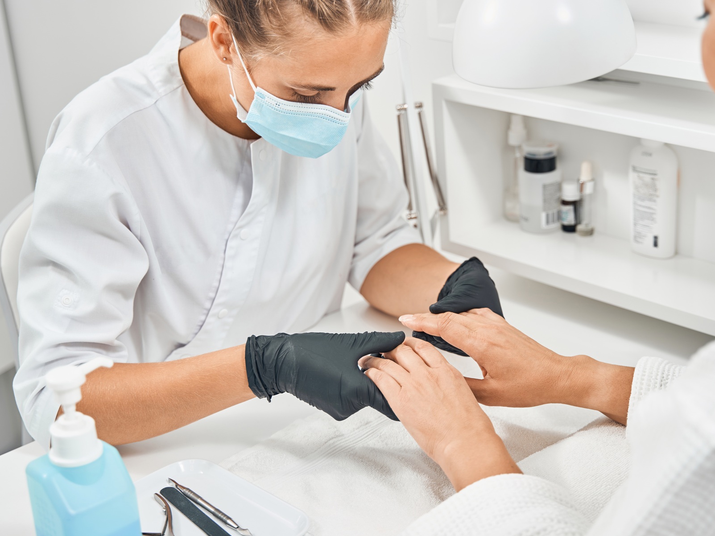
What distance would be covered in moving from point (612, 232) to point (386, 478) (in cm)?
77

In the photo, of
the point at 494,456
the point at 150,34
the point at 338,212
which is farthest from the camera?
the point at 150,34

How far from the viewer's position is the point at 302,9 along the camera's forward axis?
3.19ft

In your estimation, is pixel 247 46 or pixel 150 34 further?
pixel 150 34

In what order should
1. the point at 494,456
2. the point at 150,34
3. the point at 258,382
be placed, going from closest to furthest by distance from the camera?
the point at 494,456, the point at 258,382, the point at 150,34

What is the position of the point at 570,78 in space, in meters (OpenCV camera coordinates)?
(0.25, -0.23, 0.92)

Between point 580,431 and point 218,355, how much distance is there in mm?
483

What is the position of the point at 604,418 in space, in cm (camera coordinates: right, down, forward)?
(32, 20, 100)

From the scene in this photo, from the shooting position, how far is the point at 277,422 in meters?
1.09

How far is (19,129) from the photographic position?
239cm

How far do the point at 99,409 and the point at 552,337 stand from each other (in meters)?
0.71

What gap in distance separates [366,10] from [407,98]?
0.38 metres

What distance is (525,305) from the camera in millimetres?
1405

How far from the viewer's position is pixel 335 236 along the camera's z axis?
1.36 meters

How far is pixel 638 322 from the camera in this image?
132 centimetres

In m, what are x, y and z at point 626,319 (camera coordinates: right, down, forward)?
(0.47, 0.09, 1.33)

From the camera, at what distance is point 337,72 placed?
102cm

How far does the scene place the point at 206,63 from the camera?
3.78 ft

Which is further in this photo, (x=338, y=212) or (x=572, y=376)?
(x=338, y=212)

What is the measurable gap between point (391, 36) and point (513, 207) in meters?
0.43

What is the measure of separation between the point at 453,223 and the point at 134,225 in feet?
2.14

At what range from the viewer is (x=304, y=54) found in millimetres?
995
